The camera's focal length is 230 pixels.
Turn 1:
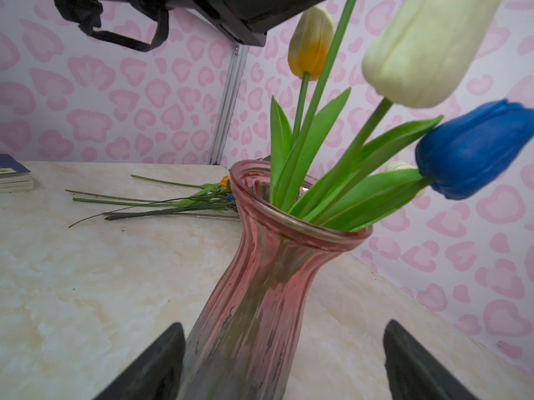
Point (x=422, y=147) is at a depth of 4.2in.
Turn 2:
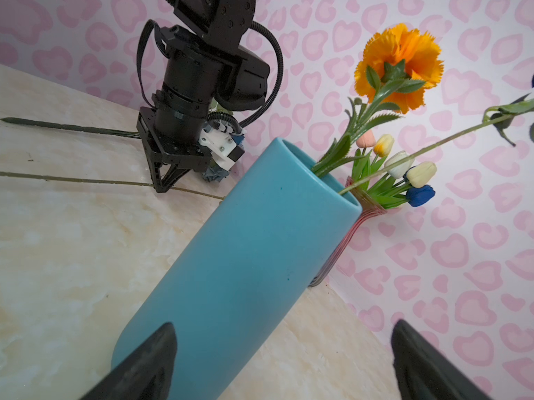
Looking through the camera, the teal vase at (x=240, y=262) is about 5.3in away.
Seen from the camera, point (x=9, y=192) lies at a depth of 10.0in.
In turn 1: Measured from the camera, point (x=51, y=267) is 11.9in away.
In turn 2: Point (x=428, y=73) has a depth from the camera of 8.1in.
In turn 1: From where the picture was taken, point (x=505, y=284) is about 16.8in away.
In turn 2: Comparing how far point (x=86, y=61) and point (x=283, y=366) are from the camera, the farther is point (x=86, y=61).
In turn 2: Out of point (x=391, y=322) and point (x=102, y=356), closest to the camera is point (x=102, y=356).
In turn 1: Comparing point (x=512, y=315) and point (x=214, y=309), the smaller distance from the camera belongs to point (x=214, y=309).
